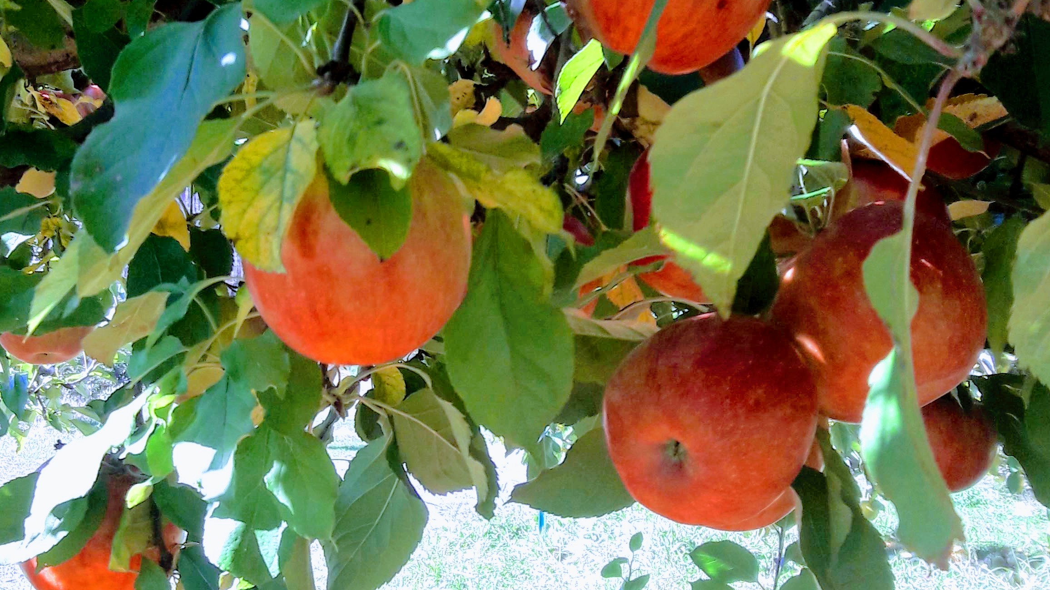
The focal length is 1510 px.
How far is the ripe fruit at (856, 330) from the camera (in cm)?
55.5
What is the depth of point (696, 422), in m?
0.519
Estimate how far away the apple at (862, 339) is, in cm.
55.5
